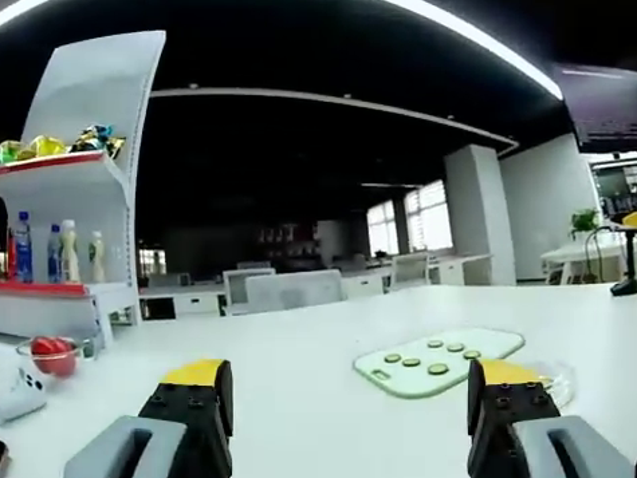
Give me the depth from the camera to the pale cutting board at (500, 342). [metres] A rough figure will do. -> Estimated at 0.4 meters.
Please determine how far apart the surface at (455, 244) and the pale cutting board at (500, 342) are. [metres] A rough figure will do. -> It's about 4.6 meters.
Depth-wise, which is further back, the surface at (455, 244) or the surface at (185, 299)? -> The surface at (455, 244) is more distant.
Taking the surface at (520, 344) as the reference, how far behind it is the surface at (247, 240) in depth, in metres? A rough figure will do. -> 3.9 meters.
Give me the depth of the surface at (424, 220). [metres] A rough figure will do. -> Somewhere near 5.4 meters.
